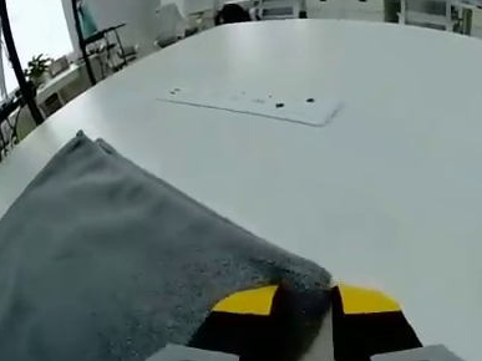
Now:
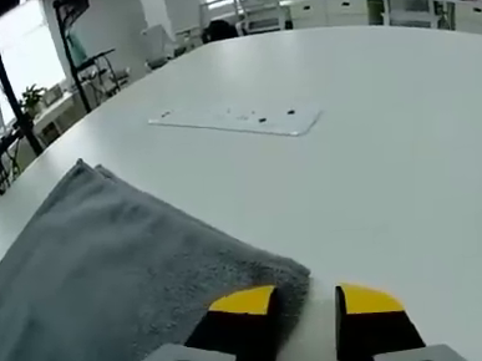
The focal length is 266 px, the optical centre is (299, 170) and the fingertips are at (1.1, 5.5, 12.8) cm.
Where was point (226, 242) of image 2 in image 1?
[238, 235]
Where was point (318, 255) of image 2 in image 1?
[333, 255]
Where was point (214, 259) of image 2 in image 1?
[225, 254]
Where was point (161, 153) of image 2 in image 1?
[167, 131]
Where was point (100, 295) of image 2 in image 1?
[91, 281]
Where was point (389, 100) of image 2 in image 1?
[410, 98]
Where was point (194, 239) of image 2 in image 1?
[202, 229]
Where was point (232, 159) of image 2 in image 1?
[245, 144]
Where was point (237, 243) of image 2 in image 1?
[251, 238]
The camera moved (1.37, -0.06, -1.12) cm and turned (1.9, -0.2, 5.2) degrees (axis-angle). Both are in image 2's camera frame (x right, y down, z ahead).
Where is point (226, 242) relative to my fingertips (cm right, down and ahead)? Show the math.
In image 1: (238, 235)
Lens distortion: too large to triangulate
Depth ≈ 16.4 cm
Right of the camera ≈ -4.8 cm
Down from the camera ≈ 4.7 cm
From the fingertips = (right, down, depth) - fingertips = (-4.8, 4.7, 16.4) - (1.1, 5.5, 12.8) = (-5.9, -0.8, 3.6) cm
Would the fingertips close on that exact spot? no
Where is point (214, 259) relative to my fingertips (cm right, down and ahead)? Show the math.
In image 1: (225, 254)
Lens distortion: too large to triangulate
Depth ≈ 15.6 cm
Right of the camera ≈ -5.4 cm
Down from the camera ≈ 5.7 cm
From the fingertips = (right, down, depth) - fingertips = (-5.4, 5.7, 15.6) - (1.1, 5.5, 12.8) = (-6.5, 0.2, 2.8) cm
Would the fingertips close on that exact spot? no
